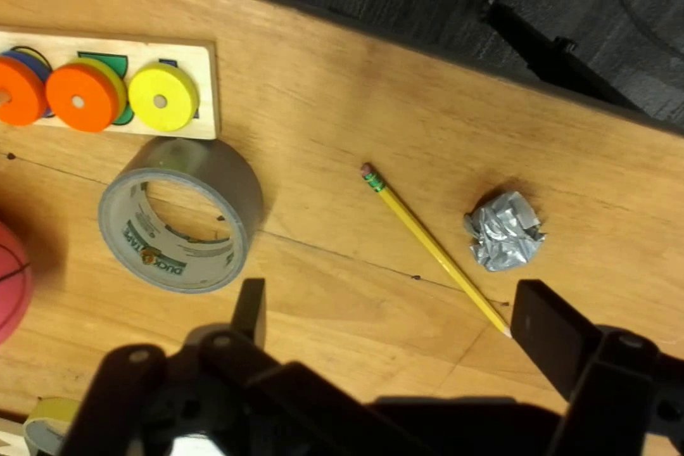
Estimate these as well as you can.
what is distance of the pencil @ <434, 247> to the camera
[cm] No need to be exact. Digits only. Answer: 31
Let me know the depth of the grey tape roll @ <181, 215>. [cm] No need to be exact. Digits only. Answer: 32
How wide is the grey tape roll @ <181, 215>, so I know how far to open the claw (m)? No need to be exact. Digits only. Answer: 0.09
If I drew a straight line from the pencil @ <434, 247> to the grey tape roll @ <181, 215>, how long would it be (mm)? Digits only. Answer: 174
